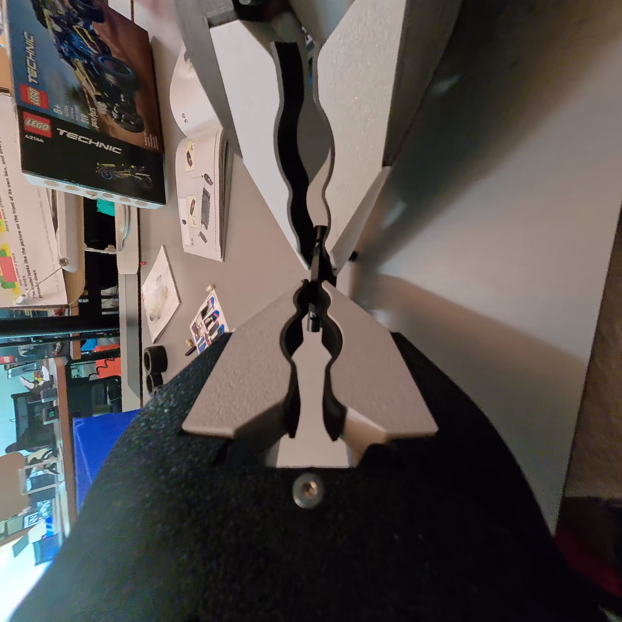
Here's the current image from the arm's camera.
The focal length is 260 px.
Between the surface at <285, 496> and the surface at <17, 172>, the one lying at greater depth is the surface at <17, 172>.
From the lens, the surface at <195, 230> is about 12.1 in away.
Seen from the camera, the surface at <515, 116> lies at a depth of 4.3 in.
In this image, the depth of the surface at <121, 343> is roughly 24.1 in.
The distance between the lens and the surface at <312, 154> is 5.4 in.
